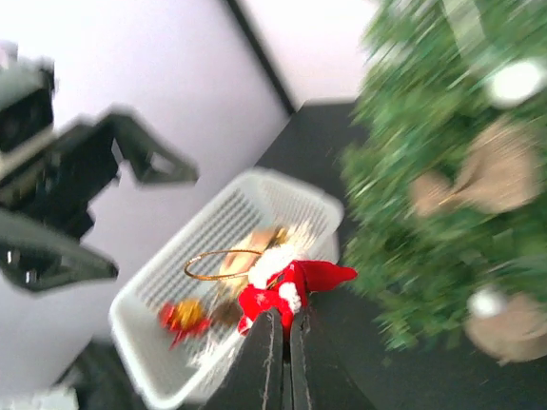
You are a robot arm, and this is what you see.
Input: Verify: pixel x=336, y=176 has smaller depth from the camera than pixel x=198, y=98. Return a boolean.
Output: true
Input: Depth reading at pixel x=211, y=62?
Output: ~85.8 cm
Input: Any idea how far pixel x=336, y=176 is from pixel x=211, y=62?
Output: ~40.4 cm
